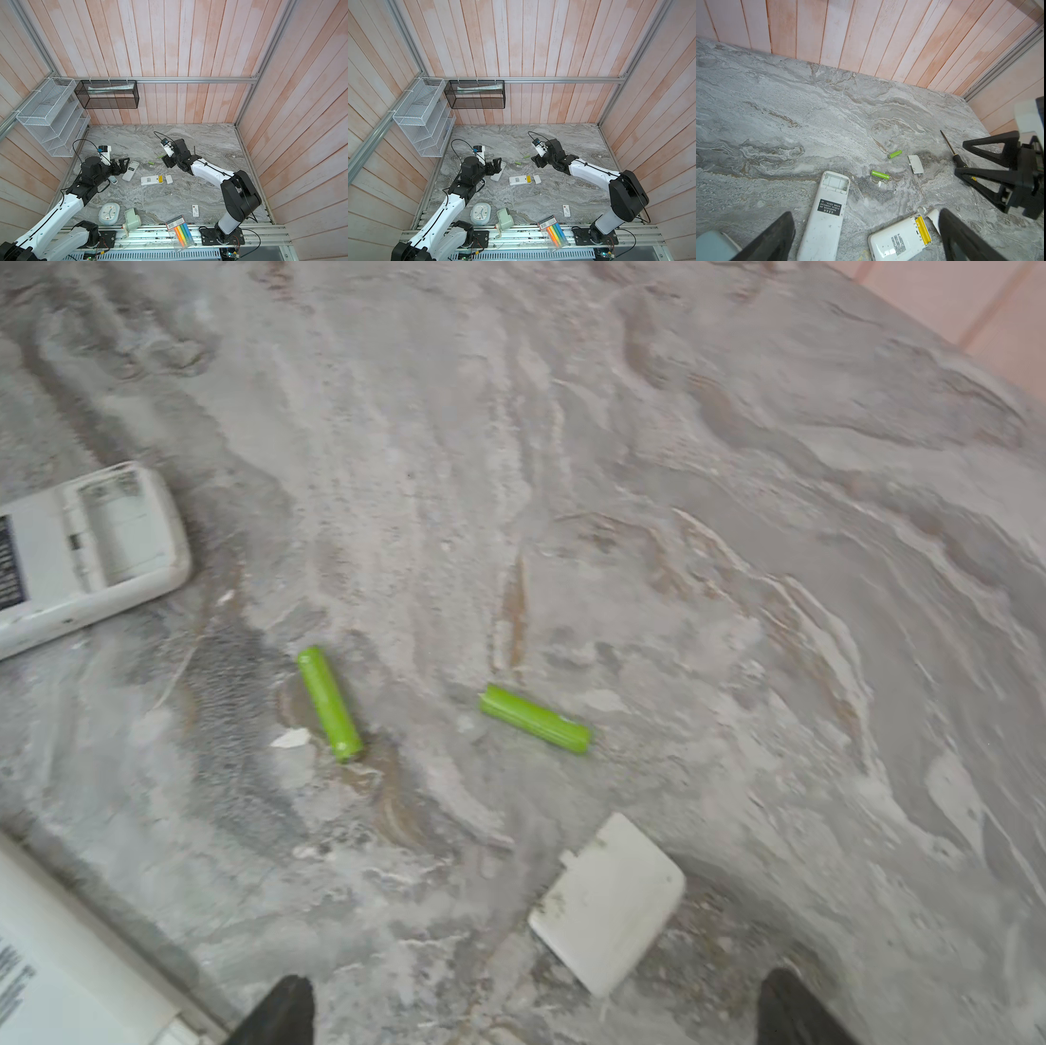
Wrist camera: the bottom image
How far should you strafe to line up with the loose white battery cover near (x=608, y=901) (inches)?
Right by 1.1 inches.
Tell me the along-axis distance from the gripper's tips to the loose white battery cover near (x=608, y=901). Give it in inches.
Roughly 3.7 inches.
